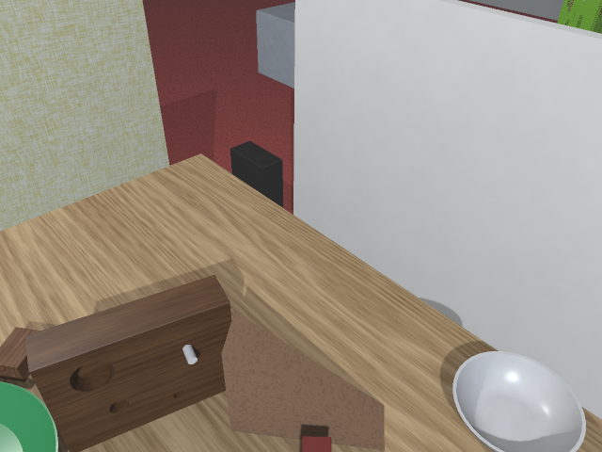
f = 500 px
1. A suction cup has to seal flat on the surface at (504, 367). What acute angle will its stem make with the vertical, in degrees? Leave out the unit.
53
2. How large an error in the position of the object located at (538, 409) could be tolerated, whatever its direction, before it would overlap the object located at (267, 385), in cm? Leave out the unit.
6.4
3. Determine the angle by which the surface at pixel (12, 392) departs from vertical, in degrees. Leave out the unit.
56
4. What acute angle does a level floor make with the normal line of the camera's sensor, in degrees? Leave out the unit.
38
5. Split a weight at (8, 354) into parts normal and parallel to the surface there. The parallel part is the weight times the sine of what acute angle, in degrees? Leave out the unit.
0
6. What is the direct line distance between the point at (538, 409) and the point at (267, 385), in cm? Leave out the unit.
25.4
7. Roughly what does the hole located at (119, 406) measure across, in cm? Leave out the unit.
1.6
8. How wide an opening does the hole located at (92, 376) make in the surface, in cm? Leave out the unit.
3.3
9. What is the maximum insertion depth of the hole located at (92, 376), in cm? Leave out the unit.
1.5
